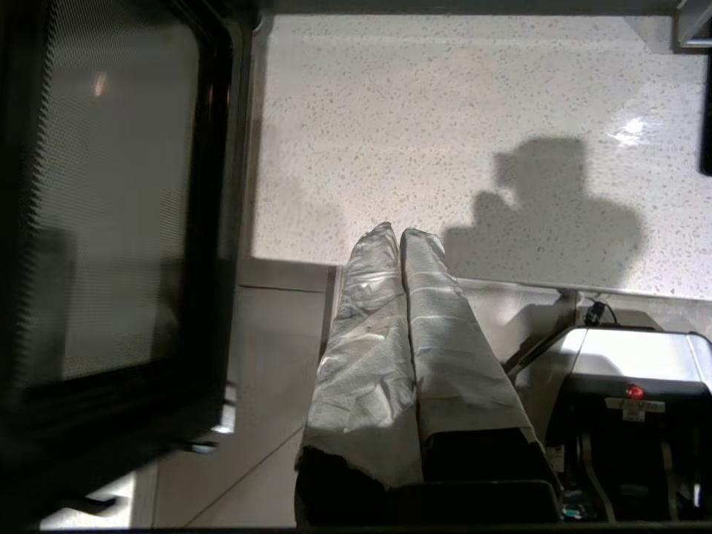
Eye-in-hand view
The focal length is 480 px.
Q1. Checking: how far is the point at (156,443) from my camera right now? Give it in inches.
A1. 13.2 in

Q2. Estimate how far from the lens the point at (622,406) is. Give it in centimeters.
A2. 97.3 cm

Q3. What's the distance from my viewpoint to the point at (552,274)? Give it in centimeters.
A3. 41.5 cm

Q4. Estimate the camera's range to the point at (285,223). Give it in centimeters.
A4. 46.2 cm

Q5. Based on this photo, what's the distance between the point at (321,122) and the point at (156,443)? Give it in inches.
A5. 12.2 in

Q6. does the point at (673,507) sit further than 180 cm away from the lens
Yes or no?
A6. no

